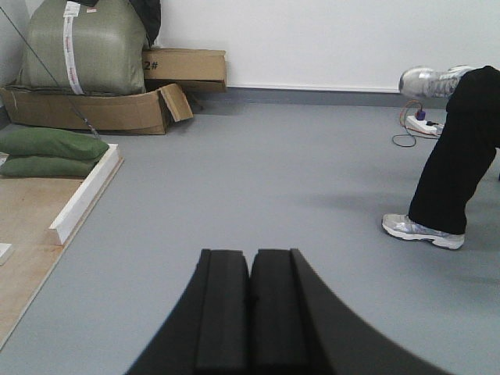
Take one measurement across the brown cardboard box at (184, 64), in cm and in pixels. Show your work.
Real span ≈ 24.3 cm
Opposite edges: (184, 90), (185, 49)
Apparent span = sqrt((185 - 184)^2 + (90 - 49)^2) = 41 px
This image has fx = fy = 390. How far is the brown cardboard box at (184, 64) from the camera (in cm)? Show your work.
Distance = focal length * real span / apparent span = 390 * 24.3 / 41 = 231.1 cm
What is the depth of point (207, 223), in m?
1.572
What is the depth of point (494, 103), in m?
1.162
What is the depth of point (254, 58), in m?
2.559
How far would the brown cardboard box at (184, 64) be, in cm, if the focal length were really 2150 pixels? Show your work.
Distance = focal length * real span / apparent span = 2150 * 24.3 / 41 = 1274.3 cm
